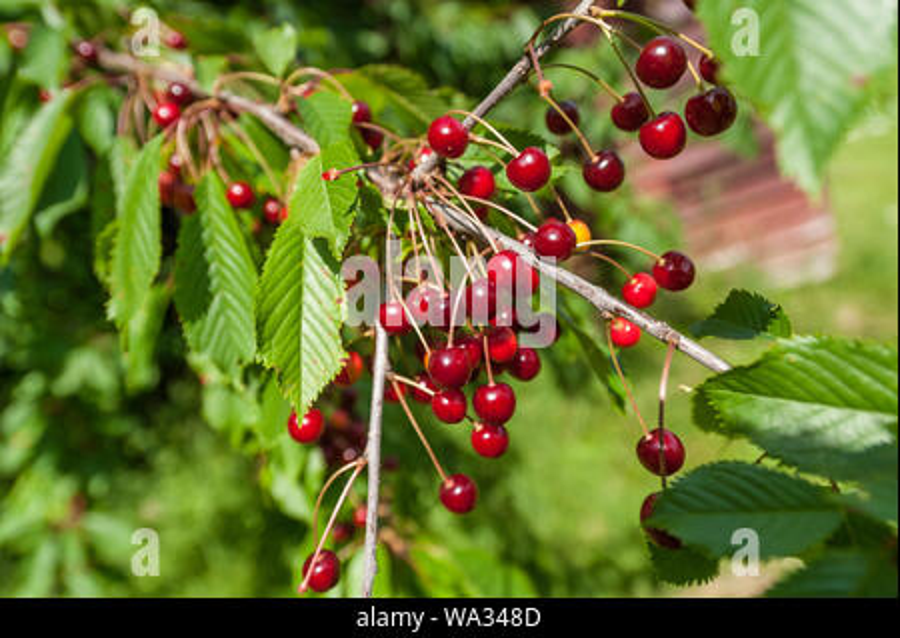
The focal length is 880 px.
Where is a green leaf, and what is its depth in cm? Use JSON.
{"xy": [301, 309], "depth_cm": 29.5}
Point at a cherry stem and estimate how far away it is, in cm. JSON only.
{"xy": [625, 381], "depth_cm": 30.5}
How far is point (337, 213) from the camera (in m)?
0.277
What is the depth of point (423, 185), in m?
0.307
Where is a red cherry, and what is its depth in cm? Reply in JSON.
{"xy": [653, 531], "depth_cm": 27.3}
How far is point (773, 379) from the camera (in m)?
0.248
